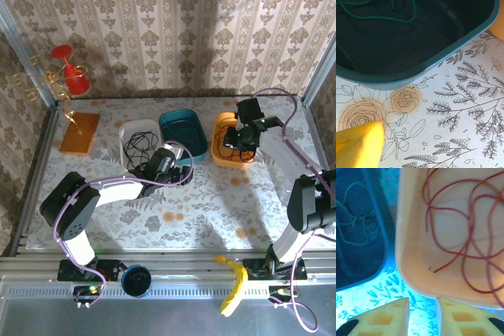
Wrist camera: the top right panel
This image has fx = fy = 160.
1. After a 5 cm push forward along its pointing axis, is the end effector still shy of the teal tub at (433,64)? (yes/no)
No.
2. Would the tool's pointing direction hit within 1.3 cm of the teal tub at (433,64)? (yes/no)
No.
